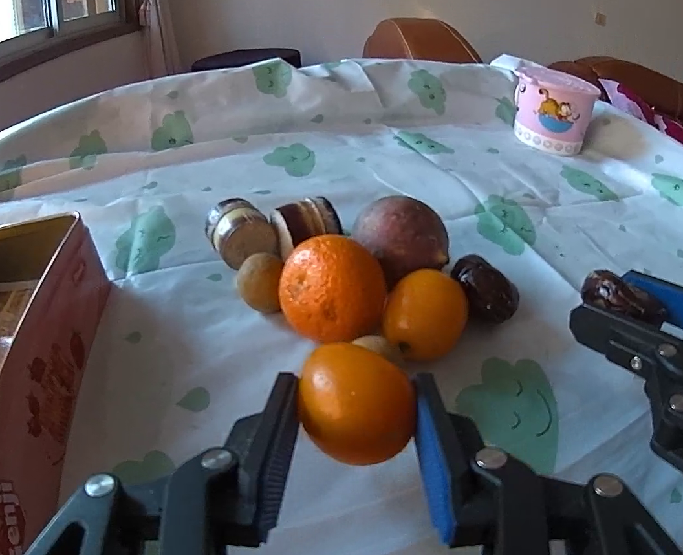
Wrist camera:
Q1. Am I right that the point at 457,215 is closer to the camera than the point at 621,330, or not?
1. Yes
2. No
A1. 2

Q2. Work out how far the point at 313,490 is from the camera's viewpoint.
1. 55.1 centimetres
2. 25.9 centimetres
3. 12.1 centimetres
4. 117.5 centimetres
A2. 3

Q3. The point at 28,177 or the point at 617,418: which one is farther away from the camera?
1. the point at 617,418
2. the point at 28,177
A3. 2

Q4. Estimate depth: the point at 127,13.
1. 345.4 centimetres
2. 73.0 centimetres
3. 751.3 centimetres
4. 158.8 centimetres
A4. 4

Q5. what's the real distance the point at 127,13 to the point at 332,22
1. 34.7 centimetres
2. 18.4 centimetres
3. 122.8 centimetres
4. 65.2 centimetres
A5. 3

Q6. What's the distance between the point at 457,215 and the point at 313,490?
1. 11.8 centimetres
2. 20.0 centimetres
A6. 2

